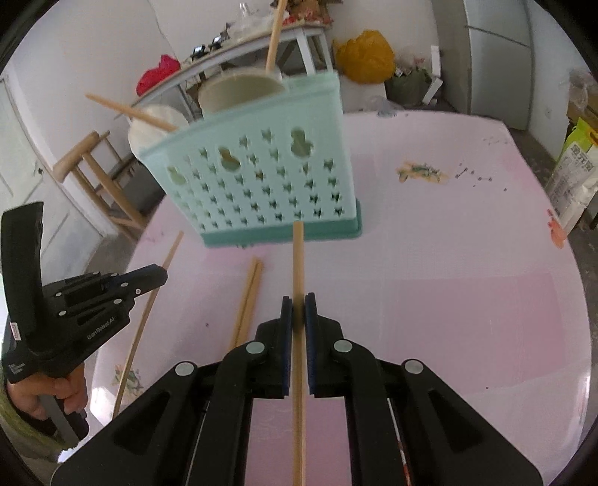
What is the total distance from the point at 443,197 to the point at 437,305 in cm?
13.0

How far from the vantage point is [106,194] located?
122.2cm

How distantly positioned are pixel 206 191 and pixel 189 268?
0.104 m

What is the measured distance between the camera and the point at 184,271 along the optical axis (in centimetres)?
25.4

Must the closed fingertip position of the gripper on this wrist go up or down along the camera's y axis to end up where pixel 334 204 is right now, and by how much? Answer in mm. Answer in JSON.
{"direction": "up", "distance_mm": 73}

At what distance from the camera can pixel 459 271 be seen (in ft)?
0.540

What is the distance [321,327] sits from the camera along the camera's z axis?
0.314 feet

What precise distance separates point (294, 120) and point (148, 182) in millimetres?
738

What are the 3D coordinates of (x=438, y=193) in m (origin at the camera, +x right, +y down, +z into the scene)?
(0.164, -0.062, 0.223)

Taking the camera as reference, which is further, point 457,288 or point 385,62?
point 385,62

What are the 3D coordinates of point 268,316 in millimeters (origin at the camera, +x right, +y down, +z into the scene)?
(-24, 60, 193)

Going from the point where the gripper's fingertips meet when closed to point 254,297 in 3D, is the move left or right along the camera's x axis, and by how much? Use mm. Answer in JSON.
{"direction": "left", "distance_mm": 39}

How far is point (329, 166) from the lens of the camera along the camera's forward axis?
0.533ft

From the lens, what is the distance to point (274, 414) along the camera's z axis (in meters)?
0.139

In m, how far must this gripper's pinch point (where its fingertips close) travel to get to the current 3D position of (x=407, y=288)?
0.100

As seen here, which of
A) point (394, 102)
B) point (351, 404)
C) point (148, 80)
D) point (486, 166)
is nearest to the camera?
point (351, 404)

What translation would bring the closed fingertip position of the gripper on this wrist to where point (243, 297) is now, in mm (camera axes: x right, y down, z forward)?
(-50, 10, 79)

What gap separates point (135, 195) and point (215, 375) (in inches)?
31.59

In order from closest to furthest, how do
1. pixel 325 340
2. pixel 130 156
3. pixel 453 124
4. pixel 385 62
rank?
1. pixel 325 340
2. pixel 453 124
3. pixel 385 62
4. pixel 130 156

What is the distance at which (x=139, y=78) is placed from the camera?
1.305m

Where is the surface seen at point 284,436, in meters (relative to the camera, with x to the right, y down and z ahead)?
(-0.008, 0.137, 0.126)

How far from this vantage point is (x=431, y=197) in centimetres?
22.2

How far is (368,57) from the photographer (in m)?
1.058

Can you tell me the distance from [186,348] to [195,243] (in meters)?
0.139

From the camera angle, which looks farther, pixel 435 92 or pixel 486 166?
pixel 435 92

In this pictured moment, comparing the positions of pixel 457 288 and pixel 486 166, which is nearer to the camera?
pixel 457 288

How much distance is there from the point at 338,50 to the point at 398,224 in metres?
1.624
